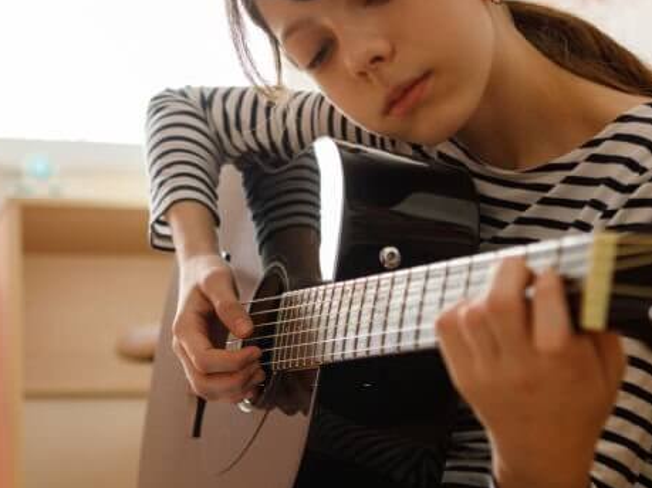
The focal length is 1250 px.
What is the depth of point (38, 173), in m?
2.528
